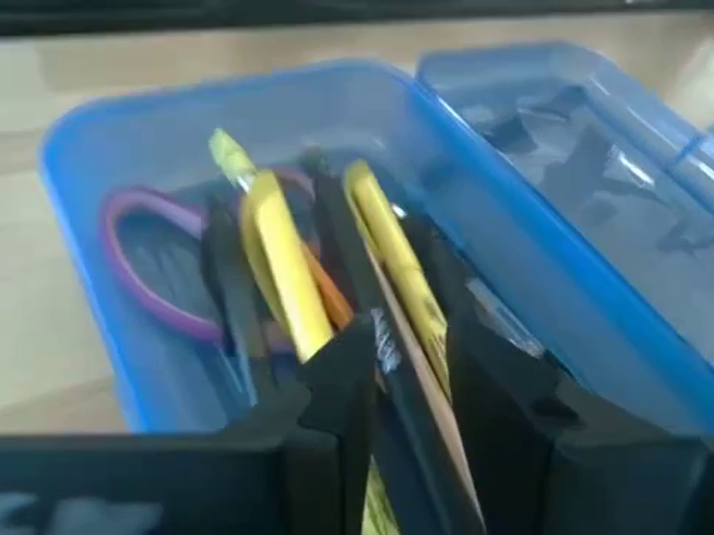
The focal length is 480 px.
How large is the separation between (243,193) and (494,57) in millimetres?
157

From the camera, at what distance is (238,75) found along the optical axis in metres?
0.24

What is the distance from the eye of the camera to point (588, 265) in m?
0.16

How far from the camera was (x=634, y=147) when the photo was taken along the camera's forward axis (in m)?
0.26

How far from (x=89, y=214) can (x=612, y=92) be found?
0.27m

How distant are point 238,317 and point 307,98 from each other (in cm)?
10.1

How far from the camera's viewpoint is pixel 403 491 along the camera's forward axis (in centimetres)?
11.7

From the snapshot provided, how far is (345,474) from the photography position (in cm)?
7.5

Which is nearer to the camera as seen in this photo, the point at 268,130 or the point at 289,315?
the point at 289,315

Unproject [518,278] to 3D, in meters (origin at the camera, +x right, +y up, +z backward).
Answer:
(0.060, -0.004, -0.178)

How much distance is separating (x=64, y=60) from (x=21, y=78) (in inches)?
0.84

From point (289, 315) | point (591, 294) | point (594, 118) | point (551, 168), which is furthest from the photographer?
point (594, 118)

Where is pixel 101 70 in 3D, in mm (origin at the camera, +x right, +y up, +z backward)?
(-118, 91, -224)

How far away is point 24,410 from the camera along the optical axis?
13.2 centimetres

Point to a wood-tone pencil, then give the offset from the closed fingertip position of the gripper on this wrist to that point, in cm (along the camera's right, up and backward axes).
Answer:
[436,400], offset (0.9, -1.7, -2.0)

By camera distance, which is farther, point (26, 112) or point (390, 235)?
point (26, 112)

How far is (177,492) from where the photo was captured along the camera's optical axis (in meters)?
0.04

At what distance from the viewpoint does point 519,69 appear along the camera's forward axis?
0.840ft
